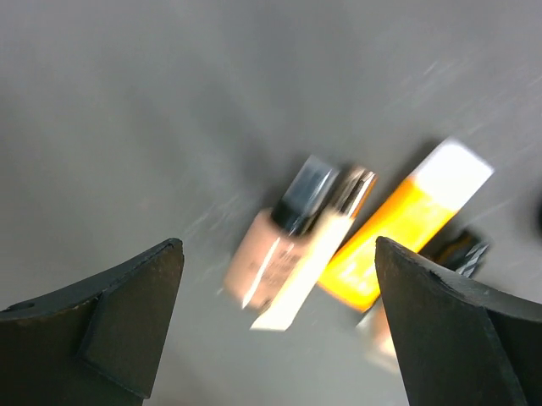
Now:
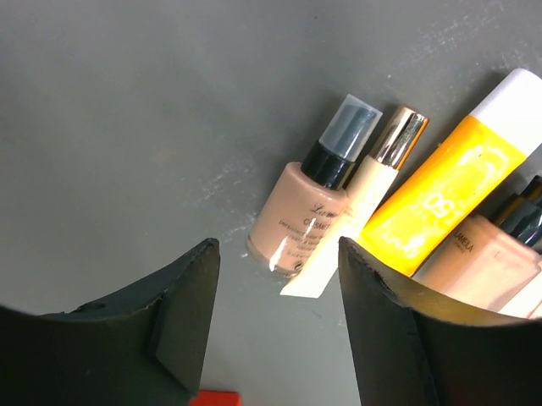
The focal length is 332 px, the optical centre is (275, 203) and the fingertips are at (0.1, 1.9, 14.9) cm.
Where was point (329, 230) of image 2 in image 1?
[294, 270]
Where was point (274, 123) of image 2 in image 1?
[247, 178]
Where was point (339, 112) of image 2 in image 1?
[301, 171]
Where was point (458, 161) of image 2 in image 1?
[402, 213]
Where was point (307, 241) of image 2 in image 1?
[275, 280]
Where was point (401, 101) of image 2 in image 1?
[356, 160]
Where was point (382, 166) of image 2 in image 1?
[339, 215]
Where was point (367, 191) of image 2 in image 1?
[326, 237]
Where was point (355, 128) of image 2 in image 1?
[315, 184]
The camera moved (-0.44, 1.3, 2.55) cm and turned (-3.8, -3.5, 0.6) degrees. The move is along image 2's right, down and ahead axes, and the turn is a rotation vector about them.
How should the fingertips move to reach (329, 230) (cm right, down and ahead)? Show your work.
Match in image 1: (294, 270)
Lens distortion: small
Corrected for the turn = (294, 270) rotated by (3.8, 3.5, -0.6) degrees = (315, 247)
Disparity in y = 247 - 230 = 17 px
Pixels from centre = 247 - 203 = 44 px
Depth = (focal length * move down - pixels from centre * move ahead) / disparity = (332 * 1.3 - 44 * 2.55) / 17 = (431.6 - 112.2) / 17 = 319.4 / 17 = 18.8 cm
Right of the camera = (x - centre x) * depth / focal length = (329 - 275) * 18.8 / 332 = 3.1 cm
Down from the camera = (y - centre y) * depth / focal length = (230 - 203) * 18.8 / 332 = 1.5 cm
From the fingertips = (right, down, depth) - fingertips = (3.1, 1.5, 18.8) - (0.1, 1.9, 14.9) = (3.0, -0.4, 3.9) cm
Between the fingers? no
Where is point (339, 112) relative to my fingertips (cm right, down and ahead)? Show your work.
Match in image 1: (301, 171)
Lens distortion: small
Corrected for the turn = (301, 171) rotated by (3.8, 3.5, -0.6) degrees = (321, 148)
Disparity in y = 148 - 112 = 36 px
Pixels from centre = 148 - 203 = -55 px
Depth = (focal length * move down - pixels from centre * move ahead) / disparity = (332 * 1.3 - (-55) * 2.55) / 36 = (431.6 - (-140.25)) / 36 = 571.85 / 36 = 15.9 cm
Right of the camera = (x - centre x) * depth / focal length = (339 - 275) * 15.9 / 332 = 3.1 cm
Down from the camera = (y - centre y) * depth / focal length = (112 - 203) * 15.9 / 332 = -4.4 cm
From the fingertips = (right, down, depth) - fingertips = (3.1, -4.4, 15.9) - (0.1, 1.9, 14.9) = (3.0, -6.3, 1.0) cm
Between the fingers? no
